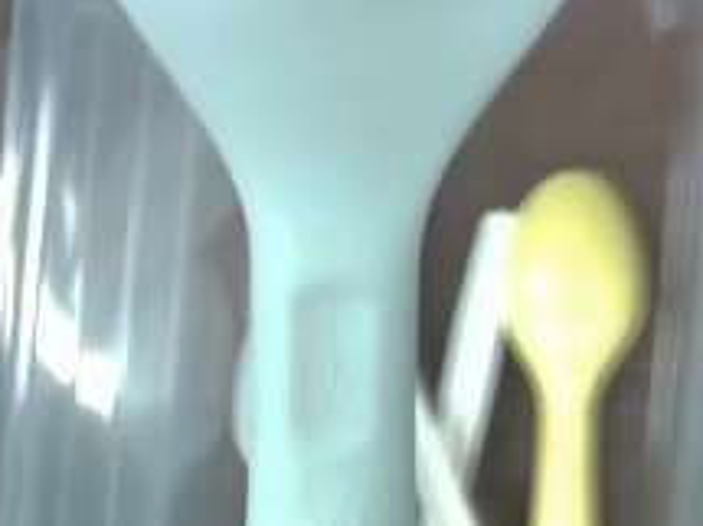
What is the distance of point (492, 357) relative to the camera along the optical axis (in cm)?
27.4

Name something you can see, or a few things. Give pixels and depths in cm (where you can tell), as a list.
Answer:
- pale white spoon [338, 63]
- yellow spoon [573, 357]: 26.6 cm

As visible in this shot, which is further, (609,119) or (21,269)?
(21,269)

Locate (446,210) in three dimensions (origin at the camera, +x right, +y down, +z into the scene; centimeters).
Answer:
(2.5, -1.4, 28.7)

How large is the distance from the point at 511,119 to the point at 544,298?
0.050 meters

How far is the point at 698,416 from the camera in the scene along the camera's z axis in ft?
0.869

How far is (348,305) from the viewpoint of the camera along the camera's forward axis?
0.295ft

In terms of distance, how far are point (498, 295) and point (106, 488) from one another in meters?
0.129

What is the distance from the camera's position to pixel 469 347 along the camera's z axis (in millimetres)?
275

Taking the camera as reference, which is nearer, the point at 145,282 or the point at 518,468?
the point at 518,468

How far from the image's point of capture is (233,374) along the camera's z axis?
0.298 m

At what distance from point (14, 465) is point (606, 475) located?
174mm

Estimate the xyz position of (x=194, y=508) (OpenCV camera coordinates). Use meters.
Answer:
(-0.045, 0.070, 0.299)

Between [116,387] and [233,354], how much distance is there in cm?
3.9

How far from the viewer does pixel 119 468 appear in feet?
1.005

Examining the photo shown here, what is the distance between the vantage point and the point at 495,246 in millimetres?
275

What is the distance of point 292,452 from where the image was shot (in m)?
0.088
